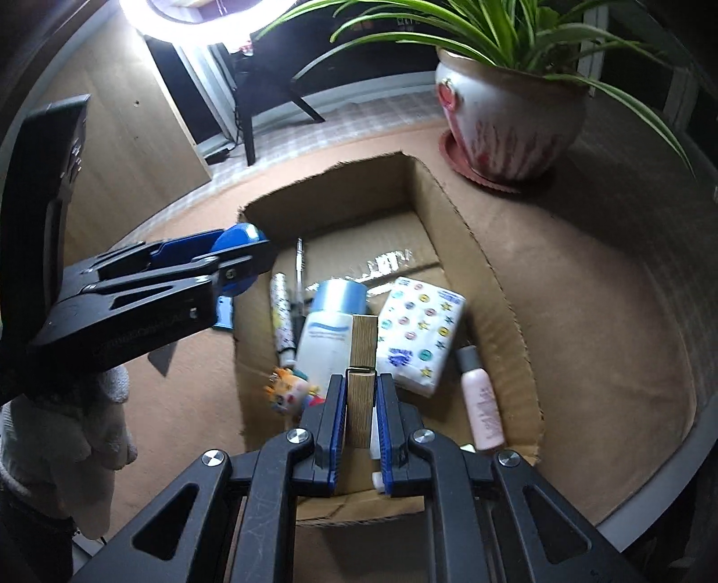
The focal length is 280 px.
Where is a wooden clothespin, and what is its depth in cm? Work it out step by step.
Pixel: (362, 354)
Edges: (347, 380), (375, 382)
Span in the image = √((375 − 347)² + (382 − 380)²) = 28 px
Actual span ≈ 1.1 cm
Depth = focal length × actual span ÷ span in the image = 280 × 1.1 ÷ 28 = 11.0 cm
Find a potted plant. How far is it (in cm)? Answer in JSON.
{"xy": [507, 120], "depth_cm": 16.7}
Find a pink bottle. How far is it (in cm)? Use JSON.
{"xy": [483, 398], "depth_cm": 16.0}
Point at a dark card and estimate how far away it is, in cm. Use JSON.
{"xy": [162, 356], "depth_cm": 25.5}
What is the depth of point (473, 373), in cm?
17.0
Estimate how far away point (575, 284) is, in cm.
20.2
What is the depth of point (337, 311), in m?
0.199
